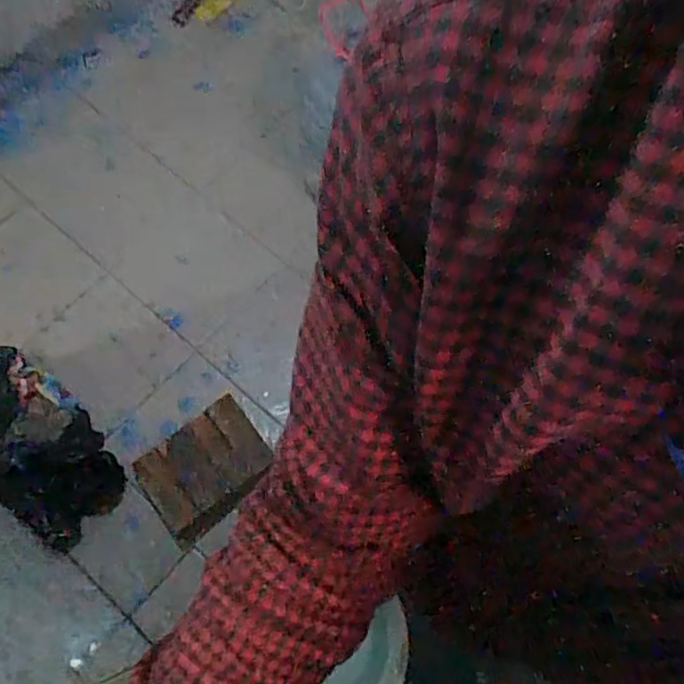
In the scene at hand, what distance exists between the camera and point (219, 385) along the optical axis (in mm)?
1333

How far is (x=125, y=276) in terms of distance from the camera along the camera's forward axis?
4.753ft

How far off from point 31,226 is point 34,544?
838 mm

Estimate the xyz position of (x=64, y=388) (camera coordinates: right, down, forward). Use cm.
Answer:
(-60.7, 10.1, 133.1)

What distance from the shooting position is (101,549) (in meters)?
1.212

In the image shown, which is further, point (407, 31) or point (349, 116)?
point (349, 116)

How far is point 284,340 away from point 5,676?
81.3cm

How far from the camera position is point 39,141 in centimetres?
147.2

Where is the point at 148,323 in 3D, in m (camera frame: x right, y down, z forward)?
(-0.453, -0.044, 1.417)

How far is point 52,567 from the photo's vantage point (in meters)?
1.108

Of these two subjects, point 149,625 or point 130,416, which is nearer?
point 149,625

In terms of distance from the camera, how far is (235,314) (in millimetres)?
1363

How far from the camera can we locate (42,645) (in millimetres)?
814

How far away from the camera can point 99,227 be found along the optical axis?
146.2 cm

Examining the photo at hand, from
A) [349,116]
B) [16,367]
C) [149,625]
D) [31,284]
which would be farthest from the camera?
[31,284]

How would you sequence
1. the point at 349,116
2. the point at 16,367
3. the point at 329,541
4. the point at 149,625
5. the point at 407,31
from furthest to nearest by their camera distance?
the point at 16,367
the point at 149,625
the point at 329,541
the point at 349,116
the point at 407,31

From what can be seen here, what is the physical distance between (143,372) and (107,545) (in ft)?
1.235

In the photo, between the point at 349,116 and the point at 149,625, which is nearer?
the point at 349,116

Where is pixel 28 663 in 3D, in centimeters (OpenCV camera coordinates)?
(-38.1, 39.1, 74.4)

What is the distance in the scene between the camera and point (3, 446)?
122.6 cm

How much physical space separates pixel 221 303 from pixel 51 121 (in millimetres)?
607

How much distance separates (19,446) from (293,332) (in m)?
0.609

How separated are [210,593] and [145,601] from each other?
3.328ft
